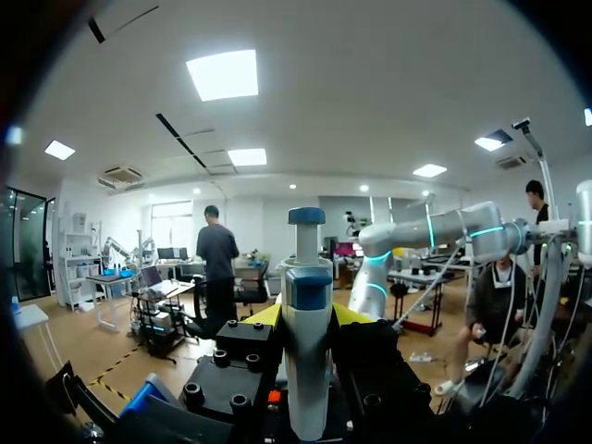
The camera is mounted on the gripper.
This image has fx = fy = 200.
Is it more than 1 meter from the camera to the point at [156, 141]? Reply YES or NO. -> YES
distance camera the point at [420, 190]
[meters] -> 4.965 meters
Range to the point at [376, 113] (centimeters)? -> 190.5 centimeters
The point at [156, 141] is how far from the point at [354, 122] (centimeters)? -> 265.6 centimeters
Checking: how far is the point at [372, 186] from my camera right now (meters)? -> 4.733 meters
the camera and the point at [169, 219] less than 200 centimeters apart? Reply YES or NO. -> NO
